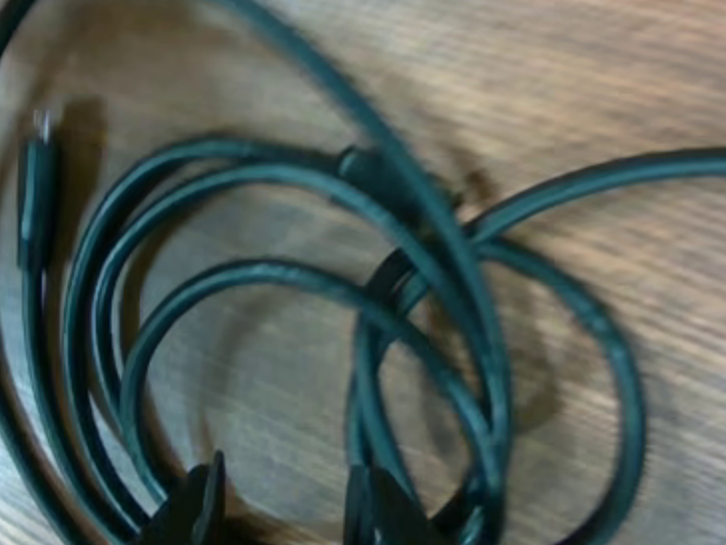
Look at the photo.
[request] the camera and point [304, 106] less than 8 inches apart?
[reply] Yes.
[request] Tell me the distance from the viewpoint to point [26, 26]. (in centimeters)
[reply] Approximately 17.2 centimeters.
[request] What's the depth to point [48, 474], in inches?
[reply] The camera is 7.5 inches from point [48, 474].
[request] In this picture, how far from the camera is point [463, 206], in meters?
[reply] It's roughly 0.152 meters from the lens.
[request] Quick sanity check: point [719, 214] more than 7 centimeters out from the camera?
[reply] Yes.
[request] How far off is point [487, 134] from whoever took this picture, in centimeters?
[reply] Estimated at 14.8 centimeters.
